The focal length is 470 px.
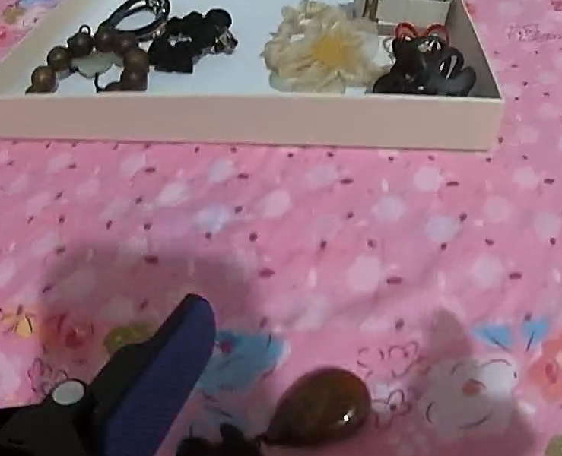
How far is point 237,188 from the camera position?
23.2cm

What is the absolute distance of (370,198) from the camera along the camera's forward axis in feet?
0.724

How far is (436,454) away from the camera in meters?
0.140

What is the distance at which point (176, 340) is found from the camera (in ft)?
0.325

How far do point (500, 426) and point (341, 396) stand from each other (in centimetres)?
5.6

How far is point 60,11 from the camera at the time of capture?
1.118ft

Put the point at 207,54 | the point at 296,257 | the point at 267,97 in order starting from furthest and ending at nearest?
the point at 207,54 → the point at 267,97 → the point at 296,257

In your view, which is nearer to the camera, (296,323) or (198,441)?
(198,441)

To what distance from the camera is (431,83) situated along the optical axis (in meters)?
0.231

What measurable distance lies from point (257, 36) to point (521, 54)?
0.653ft

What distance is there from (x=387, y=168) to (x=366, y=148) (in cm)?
1.9

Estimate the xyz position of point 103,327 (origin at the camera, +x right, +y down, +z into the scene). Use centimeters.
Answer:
(-7.6, 4.3, 18.5)

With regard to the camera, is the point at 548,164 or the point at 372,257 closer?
the point at 372,257

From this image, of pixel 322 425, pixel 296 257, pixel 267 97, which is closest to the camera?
pixel 322 425

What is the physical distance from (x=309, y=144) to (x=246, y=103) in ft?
0.134

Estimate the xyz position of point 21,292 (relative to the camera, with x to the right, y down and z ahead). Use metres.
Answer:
(-0.126, 0.034, 0.199)

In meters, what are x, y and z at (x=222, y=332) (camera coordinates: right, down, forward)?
(-0.024, 0.041, 0.181)

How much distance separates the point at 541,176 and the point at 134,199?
21.2 centimetres

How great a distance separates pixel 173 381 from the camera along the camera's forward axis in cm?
9.6

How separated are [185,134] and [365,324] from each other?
5.65 inches

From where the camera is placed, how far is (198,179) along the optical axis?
23.9 cm

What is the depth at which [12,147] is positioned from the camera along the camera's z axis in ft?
0.893
